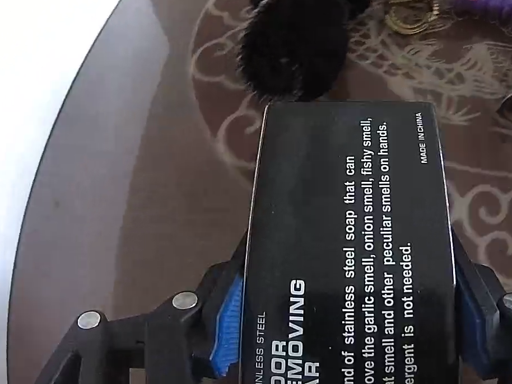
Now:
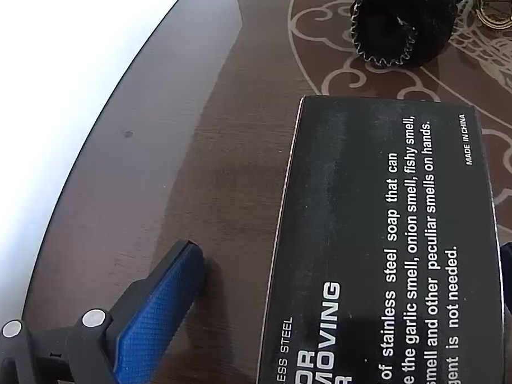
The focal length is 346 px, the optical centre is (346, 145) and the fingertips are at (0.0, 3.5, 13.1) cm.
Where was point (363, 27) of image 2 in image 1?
[252, 64]
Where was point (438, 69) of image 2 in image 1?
[348, 91]
